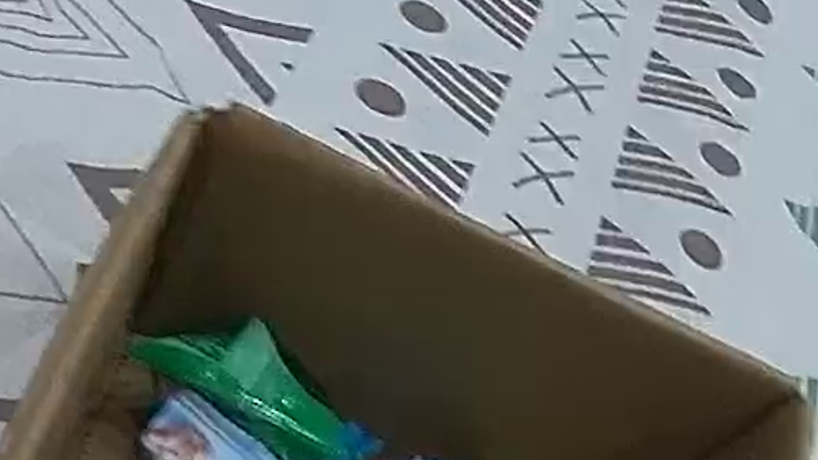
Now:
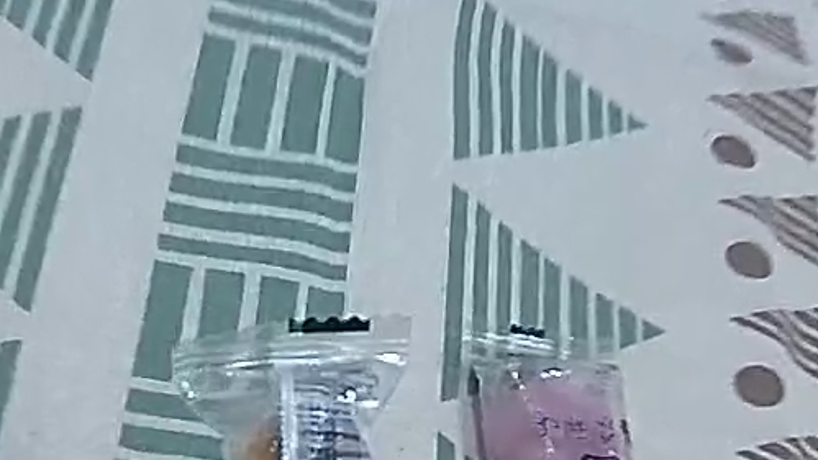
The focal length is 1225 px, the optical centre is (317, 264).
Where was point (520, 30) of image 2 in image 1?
out of view
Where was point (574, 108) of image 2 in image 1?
out of view
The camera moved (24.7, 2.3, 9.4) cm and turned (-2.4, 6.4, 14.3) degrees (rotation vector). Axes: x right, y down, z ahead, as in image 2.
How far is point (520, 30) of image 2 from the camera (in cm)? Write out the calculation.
In image 1: out of view, so can't triangulate
Depth ≈ 42.1 cm
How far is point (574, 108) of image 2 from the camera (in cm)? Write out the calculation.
In image 1: out of view, so can't triangulate
Depth ≈ 40.8 cm
